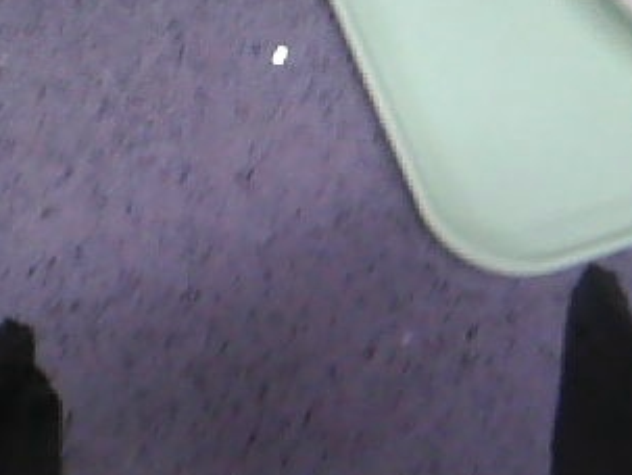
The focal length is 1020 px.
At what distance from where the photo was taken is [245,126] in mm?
344

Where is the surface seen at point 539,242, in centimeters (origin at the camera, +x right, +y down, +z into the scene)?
(7.2, 0.2, 33.1)

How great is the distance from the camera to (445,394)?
31.9cm

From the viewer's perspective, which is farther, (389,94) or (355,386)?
(389,94)

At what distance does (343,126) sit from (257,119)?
2.9cm

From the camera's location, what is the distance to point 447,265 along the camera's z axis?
1.088ft

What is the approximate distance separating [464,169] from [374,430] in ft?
0.30

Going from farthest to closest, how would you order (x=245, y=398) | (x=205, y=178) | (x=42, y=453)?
(x=205, y=178) > (x=245, y=398) > (x=42, y=453)

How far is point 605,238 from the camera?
330mm

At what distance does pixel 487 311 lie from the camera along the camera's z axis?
327mm

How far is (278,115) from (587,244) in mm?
110

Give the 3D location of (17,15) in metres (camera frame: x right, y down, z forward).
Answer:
(-0.103, -0.077, 0.352)

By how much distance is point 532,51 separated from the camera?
0.35 m

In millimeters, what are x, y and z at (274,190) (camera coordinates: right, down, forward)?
(-14, -16, 337)

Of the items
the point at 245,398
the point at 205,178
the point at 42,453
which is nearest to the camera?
the point at 42,453

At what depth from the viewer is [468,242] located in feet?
1.07

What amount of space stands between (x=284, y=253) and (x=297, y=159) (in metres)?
0.03

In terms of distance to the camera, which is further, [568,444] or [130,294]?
[130,294]

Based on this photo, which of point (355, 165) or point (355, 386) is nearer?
point (355, 386)

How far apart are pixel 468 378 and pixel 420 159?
0.07 meters

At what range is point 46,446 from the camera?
110 mm

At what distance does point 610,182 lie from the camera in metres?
0.34

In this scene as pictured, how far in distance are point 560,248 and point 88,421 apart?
15.6cm
